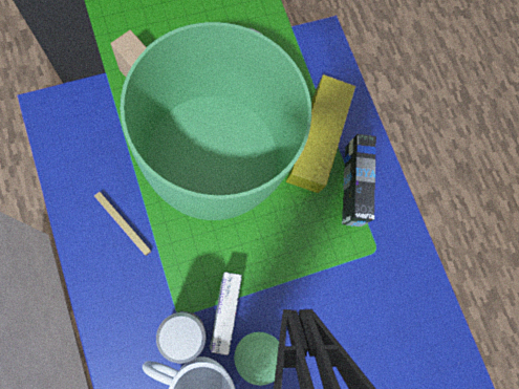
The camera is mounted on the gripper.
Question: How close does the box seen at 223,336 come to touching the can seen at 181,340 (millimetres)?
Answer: 12

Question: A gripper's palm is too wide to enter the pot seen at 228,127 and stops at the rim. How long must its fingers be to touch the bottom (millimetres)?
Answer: 148

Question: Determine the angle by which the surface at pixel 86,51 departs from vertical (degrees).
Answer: 0

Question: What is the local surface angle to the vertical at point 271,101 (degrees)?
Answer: 5

